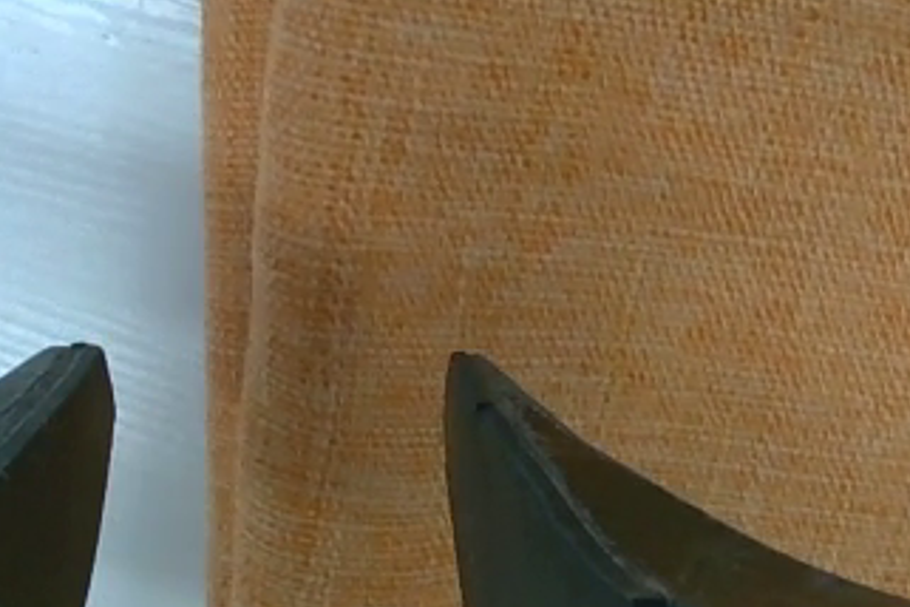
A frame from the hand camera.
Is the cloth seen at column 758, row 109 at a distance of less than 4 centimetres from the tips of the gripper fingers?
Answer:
No.
